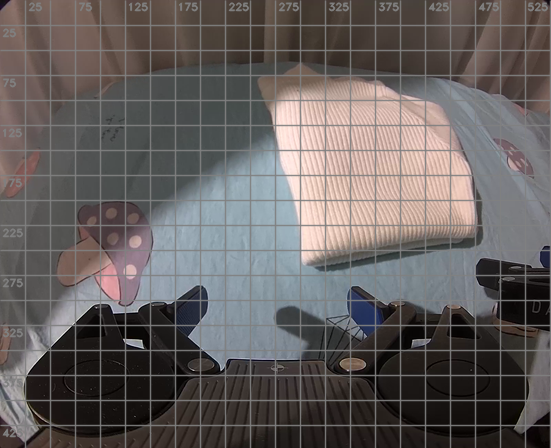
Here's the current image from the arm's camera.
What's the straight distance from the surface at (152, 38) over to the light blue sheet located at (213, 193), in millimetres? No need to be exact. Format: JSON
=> {"estimate_mm": 449}
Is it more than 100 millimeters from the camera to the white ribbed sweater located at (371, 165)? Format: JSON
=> {"estimate": true}
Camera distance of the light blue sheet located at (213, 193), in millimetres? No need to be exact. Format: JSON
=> {"estimate_mm": 277}
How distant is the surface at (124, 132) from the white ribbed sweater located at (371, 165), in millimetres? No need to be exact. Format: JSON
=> {"estimate_mm": 380}
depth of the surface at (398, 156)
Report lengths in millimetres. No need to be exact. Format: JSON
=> {"estimate_mm": 236}
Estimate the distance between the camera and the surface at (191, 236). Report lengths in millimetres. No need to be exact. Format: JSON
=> {"estimate_mm": 248}
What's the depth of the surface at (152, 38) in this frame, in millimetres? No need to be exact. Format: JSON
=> {"estimate_mm": 402}
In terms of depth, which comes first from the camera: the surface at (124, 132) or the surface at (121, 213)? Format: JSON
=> {"estimate": "surface at (121, 213)"}
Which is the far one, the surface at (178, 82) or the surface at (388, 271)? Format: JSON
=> {"estimate": "surface at (178, 82)"}
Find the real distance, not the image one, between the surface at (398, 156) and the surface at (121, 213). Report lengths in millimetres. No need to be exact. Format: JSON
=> {"estimate_mm": 320}
